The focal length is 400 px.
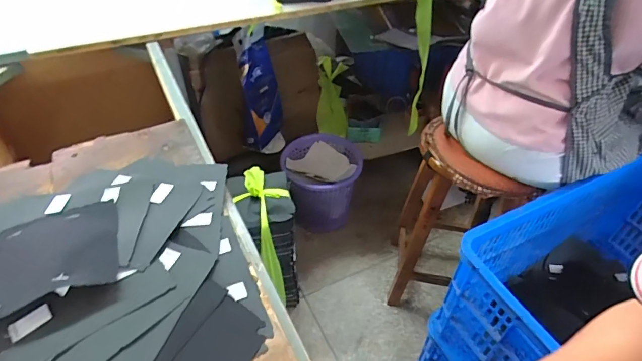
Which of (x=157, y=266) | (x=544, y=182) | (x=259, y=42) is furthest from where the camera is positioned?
(x=259, y=42)

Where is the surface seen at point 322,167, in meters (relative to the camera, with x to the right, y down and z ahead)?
(0.005, -0.052, 1.538)

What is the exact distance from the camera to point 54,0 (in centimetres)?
165.1

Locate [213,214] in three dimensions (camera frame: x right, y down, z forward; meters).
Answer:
(-0.146, 0.045, 0.540)

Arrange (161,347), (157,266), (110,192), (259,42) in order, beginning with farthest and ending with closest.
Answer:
(259,42), (110,192), (157,266), (161,347)

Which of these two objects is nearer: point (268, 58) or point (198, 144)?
point (198, 144)

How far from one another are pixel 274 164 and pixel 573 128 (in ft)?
3.461

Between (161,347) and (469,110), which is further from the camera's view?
(469,110)

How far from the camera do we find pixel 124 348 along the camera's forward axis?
0.390 metres

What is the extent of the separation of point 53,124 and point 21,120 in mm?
78

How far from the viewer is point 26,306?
1.336 ft

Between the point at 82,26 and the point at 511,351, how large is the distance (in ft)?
6.283

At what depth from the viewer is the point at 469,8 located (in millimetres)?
1657

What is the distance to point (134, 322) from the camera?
0.408 metres

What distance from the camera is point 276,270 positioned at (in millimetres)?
1159

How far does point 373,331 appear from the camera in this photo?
4.100ft

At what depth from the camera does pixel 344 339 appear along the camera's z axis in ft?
4.026

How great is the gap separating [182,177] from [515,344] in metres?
0.608

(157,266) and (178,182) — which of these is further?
(178,182)

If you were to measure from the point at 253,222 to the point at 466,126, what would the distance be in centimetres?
56.9

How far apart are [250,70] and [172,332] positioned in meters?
1.097

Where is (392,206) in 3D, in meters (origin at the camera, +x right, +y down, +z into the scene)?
(0.286, 0.106, 1.589)

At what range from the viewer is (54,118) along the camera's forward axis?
3.809 feet
